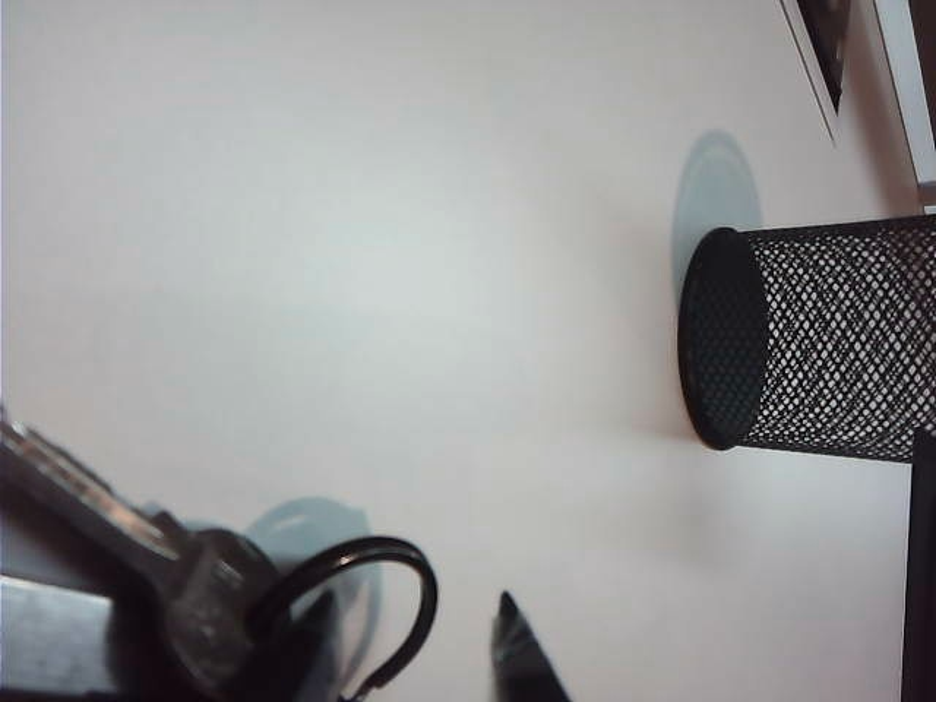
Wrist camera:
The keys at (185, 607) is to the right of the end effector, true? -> No.
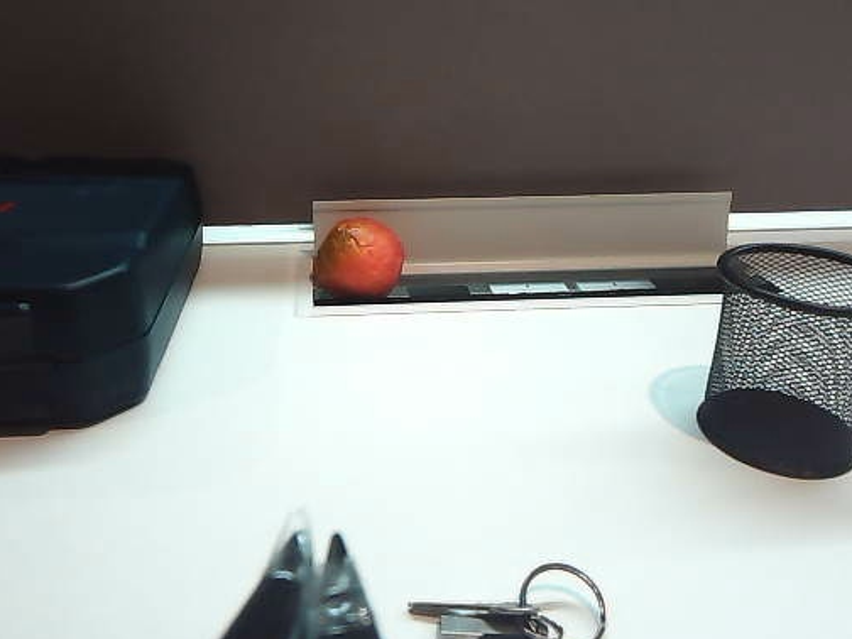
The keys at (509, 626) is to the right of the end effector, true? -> Yes.
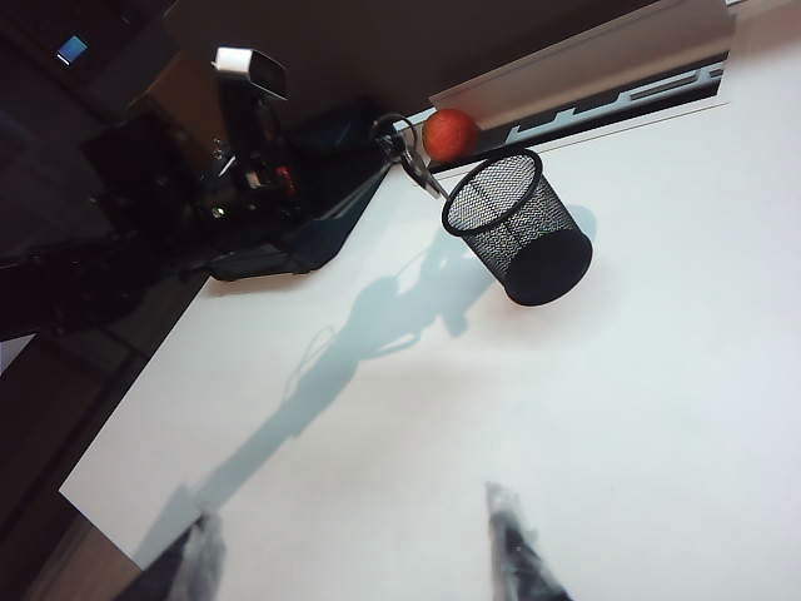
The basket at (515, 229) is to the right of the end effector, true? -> Yes.
